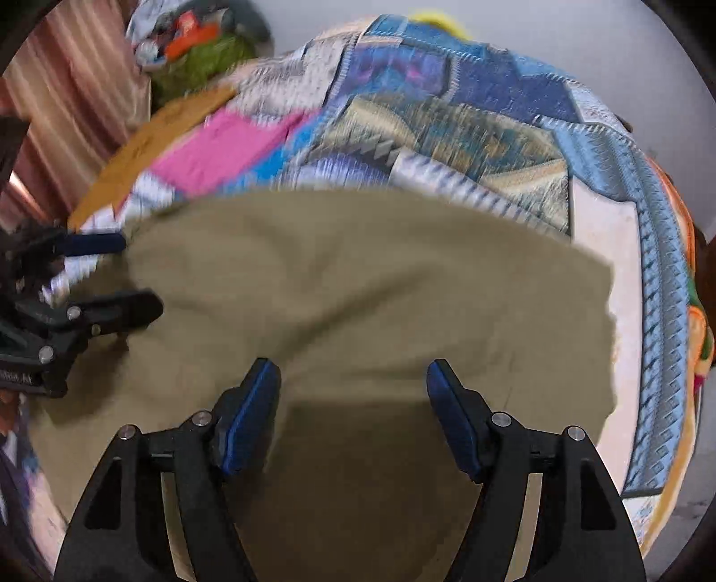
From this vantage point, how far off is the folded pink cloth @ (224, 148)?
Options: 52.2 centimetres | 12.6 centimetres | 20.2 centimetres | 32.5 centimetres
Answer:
32.5 centimetres
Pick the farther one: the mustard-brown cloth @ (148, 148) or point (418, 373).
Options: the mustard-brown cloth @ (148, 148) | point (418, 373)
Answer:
the mustard-brown cloth @ (148, 148)
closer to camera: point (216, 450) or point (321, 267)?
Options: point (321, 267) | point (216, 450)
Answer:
point (216, 450)
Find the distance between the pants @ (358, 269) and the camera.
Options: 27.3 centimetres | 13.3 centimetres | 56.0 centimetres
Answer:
13.3 centimetres
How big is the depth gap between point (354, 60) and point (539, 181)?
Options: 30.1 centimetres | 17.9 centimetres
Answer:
17.9 centimetres
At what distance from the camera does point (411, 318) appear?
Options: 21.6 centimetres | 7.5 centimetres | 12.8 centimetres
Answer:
12.8 centimetres
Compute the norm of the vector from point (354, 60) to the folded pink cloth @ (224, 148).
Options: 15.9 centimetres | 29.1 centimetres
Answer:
29.1 centimetres
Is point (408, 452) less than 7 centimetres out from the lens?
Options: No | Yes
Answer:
No
